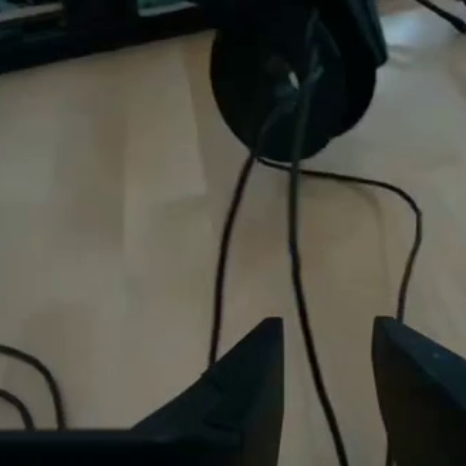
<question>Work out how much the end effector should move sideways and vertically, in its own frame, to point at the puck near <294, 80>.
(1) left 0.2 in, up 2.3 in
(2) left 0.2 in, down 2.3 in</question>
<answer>(1) left 0.2 in, up 2.3 in</answer>
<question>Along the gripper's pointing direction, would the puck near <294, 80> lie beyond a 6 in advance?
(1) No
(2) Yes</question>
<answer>(1) No</answer>
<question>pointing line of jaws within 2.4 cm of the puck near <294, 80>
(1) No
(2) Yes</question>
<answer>(1) No</answer>
